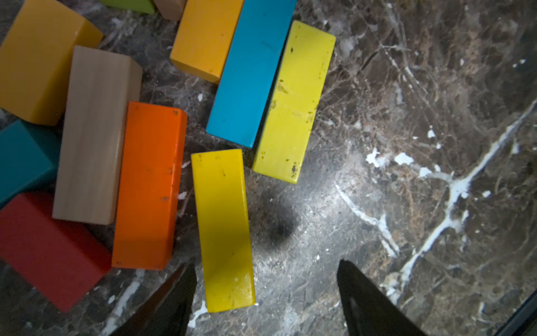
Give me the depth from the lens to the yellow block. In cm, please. roughly 11.4 cm
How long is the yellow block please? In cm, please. roughly 9.2 cm
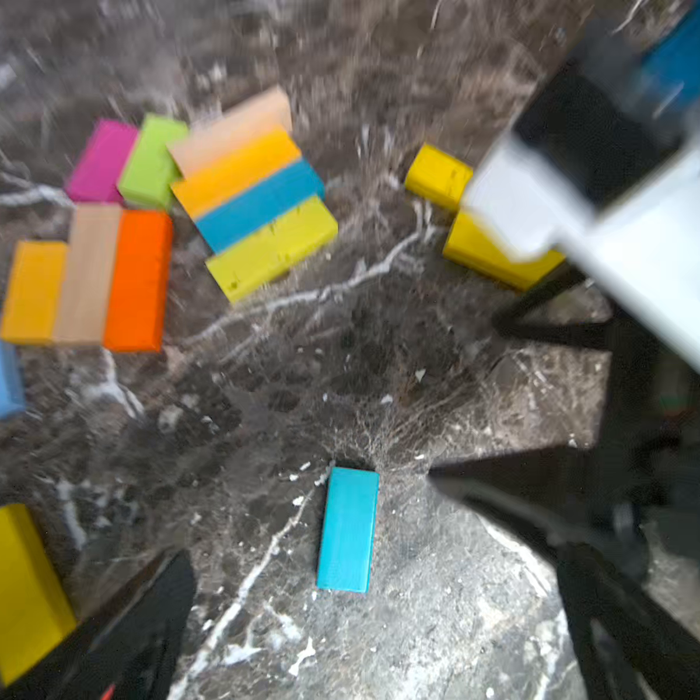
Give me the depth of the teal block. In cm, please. roughly 22.5 cm
